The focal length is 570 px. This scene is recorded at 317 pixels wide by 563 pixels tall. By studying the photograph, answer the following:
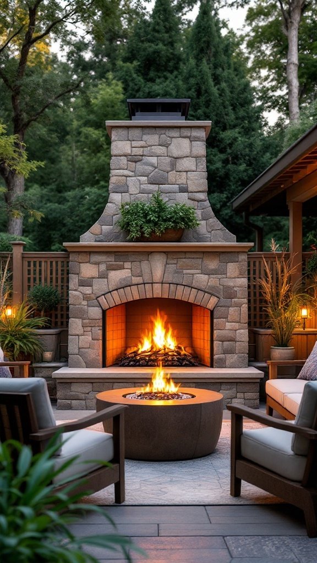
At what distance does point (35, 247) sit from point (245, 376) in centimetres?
1076

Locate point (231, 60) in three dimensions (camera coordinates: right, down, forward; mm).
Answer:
(2009, -6104, 15719)

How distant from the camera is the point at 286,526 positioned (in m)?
3.21

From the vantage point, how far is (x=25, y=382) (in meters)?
3.02

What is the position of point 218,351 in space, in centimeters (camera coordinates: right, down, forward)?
(75, 88, 712)

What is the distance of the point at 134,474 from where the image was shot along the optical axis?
4.25m

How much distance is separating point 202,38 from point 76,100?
4.85 metres

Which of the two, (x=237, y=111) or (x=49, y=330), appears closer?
(x=49, y=330)

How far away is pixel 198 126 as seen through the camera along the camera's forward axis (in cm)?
743

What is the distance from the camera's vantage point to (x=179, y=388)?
532 centimetres

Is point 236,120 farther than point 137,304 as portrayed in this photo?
Yes

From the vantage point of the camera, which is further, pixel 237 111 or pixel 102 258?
pixel 237 111

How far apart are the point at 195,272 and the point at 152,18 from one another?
39.0 ft

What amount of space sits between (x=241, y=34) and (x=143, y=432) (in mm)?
16585

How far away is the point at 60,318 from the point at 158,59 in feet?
35.2

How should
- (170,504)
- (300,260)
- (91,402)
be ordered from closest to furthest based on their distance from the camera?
(170,504)
(91,402)
(300,260)

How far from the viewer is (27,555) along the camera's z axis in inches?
55.8

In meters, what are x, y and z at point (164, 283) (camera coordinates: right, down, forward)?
(0.07, 0.02, 7.09)

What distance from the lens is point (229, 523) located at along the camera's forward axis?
3.26 meters

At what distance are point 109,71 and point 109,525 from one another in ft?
52.2

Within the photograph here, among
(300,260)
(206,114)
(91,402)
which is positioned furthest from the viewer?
(206,114)

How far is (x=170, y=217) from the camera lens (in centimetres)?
692

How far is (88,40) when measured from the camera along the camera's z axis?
659 inches
